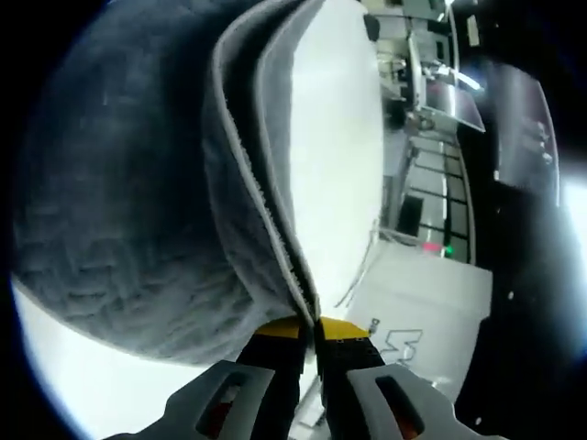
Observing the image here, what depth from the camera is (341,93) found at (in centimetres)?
27.8

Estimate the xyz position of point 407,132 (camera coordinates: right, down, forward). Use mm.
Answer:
(1410, -1310, 2149)

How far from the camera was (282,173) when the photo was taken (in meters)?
0.206

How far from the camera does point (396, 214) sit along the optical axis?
8.347 ft

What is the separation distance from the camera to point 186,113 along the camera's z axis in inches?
3.24

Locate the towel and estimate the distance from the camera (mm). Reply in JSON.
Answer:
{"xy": [138, 202], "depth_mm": 81}

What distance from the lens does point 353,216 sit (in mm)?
495

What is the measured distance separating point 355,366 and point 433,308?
3032 mm

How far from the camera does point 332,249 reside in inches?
16.34

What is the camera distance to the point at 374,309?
2.527m

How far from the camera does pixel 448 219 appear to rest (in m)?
3.415

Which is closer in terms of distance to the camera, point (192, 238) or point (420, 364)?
point (192, 238)

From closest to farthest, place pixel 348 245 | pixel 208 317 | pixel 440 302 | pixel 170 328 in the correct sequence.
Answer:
1. pixel 170 328
2. pixel 208 317
3. pixel 348 245
4. pixel 440 302

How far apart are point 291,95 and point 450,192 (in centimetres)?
503.7

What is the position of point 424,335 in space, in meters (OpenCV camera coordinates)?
(1.702, 1.529, 2.064)

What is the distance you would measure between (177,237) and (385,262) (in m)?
3.023

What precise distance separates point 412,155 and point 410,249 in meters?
1.444

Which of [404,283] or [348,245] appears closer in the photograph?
[348,245]
